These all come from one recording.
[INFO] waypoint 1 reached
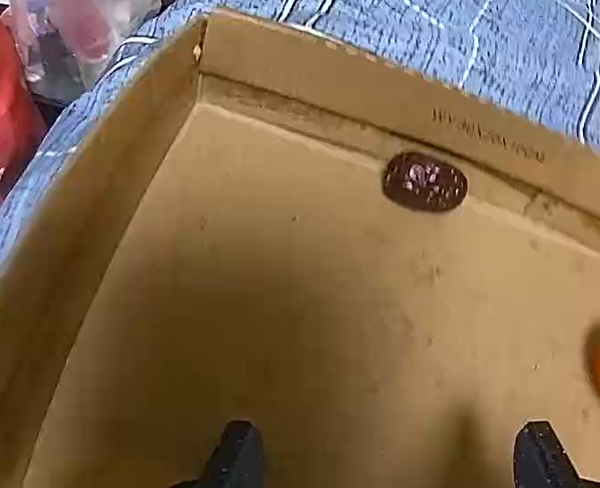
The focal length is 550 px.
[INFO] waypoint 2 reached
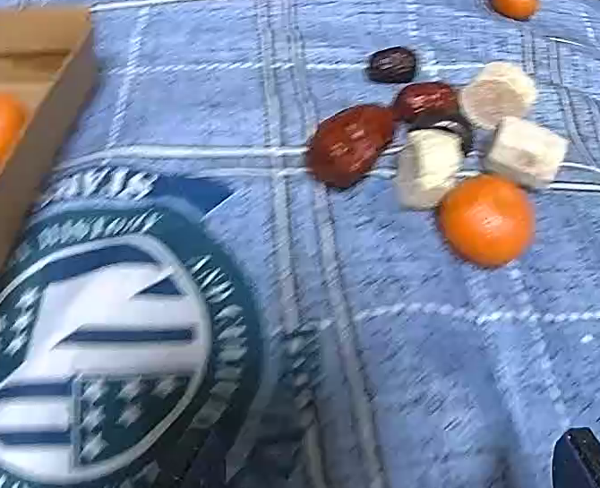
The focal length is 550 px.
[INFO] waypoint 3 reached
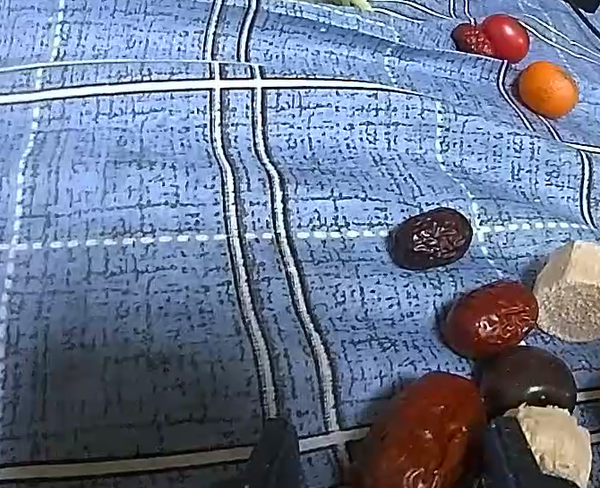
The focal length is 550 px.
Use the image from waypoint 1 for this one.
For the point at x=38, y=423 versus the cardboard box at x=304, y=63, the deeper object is the cardboard box at x=304, y=63.
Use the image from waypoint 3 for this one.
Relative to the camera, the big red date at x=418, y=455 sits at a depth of 108 mm.
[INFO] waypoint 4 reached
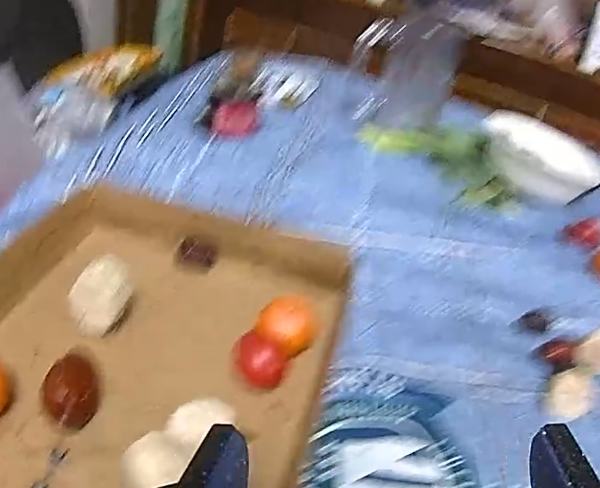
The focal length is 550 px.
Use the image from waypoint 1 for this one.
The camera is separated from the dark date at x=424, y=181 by 177 mm.
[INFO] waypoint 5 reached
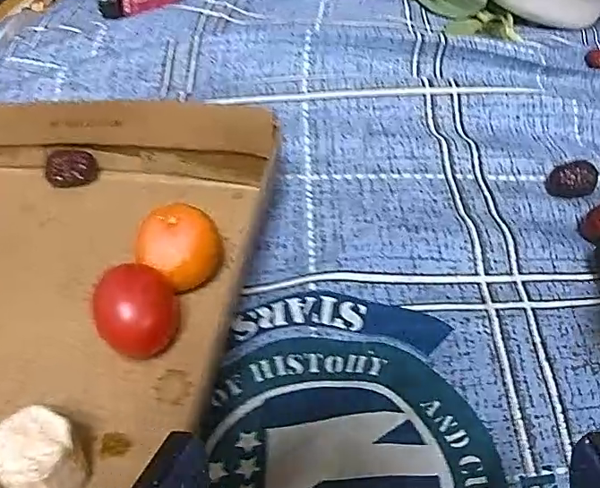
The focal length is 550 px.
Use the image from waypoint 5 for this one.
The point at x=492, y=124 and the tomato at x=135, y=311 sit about 217 mm from each other.
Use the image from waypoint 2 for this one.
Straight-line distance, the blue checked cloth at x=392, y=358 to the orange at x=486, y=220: 59 mm.
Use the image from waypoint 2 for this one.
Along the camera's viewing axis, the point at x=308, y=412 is 153 mm out.
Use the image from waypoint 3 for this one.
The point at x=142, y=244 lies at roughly 158 mm from the camera.
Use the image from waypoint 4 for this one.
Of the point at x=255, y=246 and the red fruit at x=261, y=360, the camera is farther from the point at x=255, y=246.
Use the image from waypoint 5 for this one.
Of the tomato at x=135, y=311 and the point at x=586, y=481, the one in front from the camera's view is the point at x=586, y=481.
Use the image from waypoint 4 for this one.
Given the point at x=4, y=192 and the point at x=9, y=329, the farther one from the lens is the point at x=4, y=192.
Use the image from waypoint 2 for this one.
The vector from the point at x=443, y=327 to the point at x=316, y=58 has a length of 163 mm.
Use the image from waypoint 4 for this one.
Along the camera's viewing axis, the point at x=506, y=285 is 419 mm out.
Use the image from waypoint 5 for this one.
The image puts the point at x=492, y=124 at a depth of 289 mm.
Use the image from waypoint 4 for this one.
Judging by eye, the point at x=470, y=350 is 351 mm from the camera.
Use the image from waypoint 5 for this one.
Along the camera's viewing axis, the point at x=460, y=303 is 204 mm out.
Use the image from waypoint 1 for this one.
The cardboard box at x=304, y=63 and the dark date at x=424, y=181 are 55 mm apart.
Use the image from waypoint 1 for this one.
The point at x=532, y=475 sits 94 mm from the camera.
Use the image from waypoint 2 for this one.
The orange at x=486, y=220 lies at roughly 181 mm from the camera.
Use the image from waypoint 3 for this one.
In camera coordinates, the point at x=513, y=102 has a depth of 272 mm.
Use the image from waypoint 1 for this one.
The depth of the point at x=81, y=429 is 126 mm.
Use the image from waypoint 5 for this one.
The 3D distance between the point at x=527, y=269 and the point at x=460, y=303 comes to 37 mm.
